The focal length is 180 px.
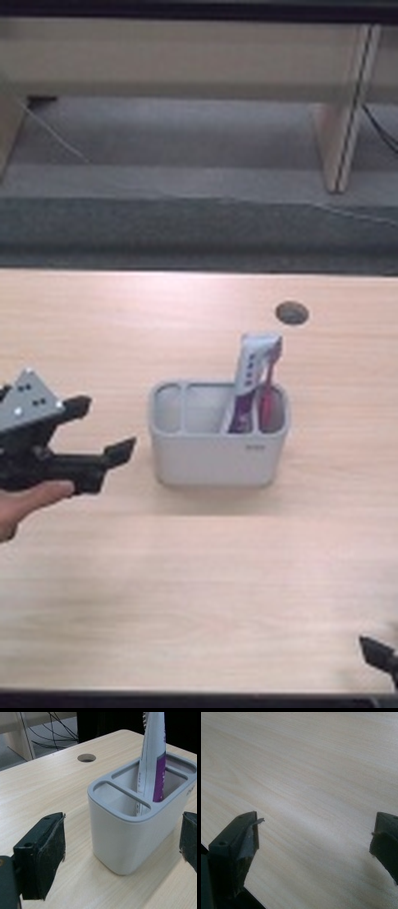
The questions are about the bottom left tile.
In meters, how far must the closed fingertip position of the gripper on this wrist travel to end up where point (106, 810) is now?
0.057

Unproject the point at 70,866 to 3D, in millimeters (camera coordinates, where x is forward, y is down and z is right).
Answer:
(247, 77, -38)

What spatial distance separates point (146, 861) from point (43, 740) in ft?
6.644

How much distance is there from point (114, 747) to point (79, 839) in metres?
0.347

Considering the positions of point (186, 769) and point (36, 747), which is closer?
point (186, 769)

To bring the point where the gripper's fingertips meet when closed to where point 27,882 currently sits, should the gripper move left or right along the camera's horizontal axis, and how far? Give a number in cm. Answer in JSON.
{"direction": "left", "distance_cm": 4.4}

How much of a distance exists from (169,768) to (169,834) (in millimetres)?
116

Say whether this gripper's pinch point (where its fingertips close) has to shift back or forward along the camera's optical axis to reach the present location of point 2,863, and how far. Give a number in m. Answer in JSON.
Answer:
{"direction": "back", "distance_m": 0.047}

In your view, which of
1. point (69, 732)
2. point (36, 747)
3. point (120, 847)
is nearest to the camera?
point (120, 847)

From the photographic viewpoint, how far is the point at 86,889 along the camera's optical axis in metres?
0.224

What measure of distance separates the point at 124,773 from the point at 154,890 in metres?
0.153

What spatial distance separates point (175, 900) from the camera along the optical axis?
21.2 cm

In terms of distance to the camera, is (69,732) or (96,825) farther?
(69,732)

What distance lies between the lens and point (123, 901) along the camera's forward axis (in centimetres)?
21.2

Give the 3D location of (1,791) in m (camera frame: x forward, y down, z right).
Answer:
(0.369, -0.037, -0.195)

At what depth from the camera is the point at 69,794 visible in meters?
0.362

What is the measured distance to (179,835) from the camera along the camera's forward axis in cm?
28.5

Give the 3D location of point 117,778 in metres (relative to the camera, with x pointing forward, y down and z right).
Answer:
(0.221, -0.040, 0.024)

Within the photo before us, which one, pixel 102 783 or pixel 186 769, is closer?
pixel 102 783

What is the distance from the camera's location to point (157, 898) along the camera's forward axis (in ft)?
0.701

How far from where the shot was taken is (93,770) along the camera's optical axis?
0.429 meters

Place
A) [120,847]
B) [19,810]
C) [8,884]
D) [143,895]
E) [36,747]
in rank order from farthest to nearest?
[36,747] > [19,810] > [143,895] > [120,847] > [8,884]

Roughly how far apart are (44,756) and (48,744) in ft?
5.306

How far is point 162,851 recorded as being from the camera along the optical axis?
263 mm

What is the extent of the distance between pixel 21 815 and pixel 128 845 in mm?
218

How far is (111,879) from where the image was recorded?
0.233 metres

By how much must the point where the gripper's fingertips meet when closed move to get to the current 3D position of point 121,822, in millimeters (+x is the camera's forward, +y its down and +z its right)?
(49, 3, 4)
